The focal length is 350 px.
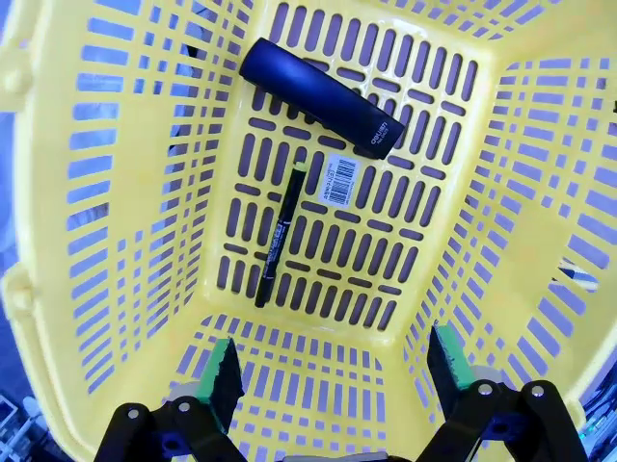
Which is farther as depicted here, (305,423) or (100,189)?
(305,423)

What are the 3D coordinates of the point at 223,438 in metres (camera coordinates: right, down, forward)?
(-0.022, 0.053, 0.079)

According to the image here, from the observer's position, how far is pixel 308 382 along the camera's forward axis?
0.847 ft

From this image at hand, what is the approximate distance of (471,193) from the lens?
242mm

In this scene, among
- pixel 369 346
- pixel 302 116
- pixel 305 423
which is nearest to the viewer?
pixel 305 423

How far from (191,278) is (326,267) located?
115mm

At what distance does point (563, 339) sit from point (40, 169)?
0.764 feet

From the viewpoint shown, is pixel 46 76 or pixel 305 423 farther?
pixel 305 423

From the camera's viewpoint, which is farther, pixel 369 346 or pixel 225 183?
pixel 369 346

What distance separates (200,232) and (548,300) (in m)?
0.25

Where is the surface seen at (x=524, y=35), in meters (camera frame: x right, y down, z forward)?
(0.141, -0.130, 0.168)

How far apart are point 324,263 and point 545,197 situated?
7.15 inches

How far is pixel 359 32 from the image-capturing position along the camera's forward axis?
8.85 inches

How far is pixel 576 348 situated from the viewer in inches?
4.70

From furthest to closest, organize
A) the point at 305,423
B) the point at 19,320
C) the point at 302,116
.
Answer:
the point at 302,116 → the point at 305,423 → the point at 19,320

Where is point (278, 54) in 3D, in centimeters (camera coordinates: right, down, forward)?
(-1.8, -10.8, 18.8)

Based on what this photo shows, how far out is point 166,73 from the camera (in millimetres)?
155

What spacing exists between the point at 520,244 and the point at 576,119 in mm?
80

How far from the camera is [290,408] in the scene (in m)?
0.23

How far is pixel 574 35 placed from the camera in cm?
13.0

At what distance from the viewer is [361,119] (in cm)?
21.0

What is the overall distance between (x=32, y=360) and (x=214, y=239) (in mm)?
188

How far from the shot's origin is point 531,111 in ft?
0.59
